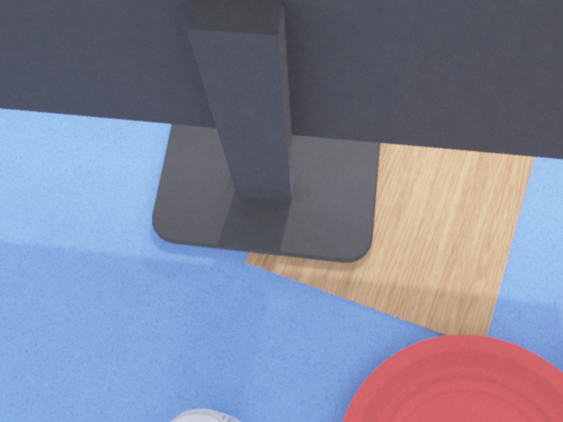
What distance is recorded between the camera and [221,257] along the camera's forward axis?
60.9cm

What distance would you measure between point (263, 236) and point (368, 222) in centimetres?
10.3

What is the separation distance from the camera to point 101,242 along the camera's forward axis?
0.620 m

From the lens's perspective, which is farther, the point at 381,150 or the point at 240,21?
the point at 381,150

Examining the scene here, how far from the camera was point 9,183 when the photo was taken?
64.7cm

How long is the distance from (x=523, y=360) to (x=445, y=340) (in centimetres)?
6.8

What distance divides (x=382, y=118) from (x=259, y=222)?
0.581 ft

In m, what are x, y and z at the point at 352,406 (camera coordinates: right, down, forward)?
(0.061, 0.169, 0.537)

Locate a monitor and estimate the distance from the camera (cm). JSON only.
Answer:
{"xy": [282, 76], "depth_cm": 41.1}

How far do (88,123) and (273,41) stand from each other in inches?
14.38

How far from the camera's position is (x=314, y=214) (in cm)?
60.8

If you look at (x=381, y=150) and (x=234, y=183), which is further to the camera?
(x=381, y=150)

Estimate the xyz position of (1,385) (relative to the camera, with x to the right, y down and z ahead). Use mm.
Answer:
(-262, 164, 575)

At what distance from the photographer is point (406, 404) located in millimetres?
545

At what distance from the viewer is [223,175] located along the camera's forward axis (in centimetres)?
62.7

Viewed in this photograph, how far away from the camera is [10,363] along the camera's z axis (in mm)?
582

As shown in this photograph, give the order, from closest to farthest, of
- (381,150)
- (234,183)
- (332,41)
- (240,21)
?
(240,21) < (332,41) < (234,183) < (381,150)

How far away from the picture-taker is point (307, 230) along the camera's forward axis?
603 millimetres
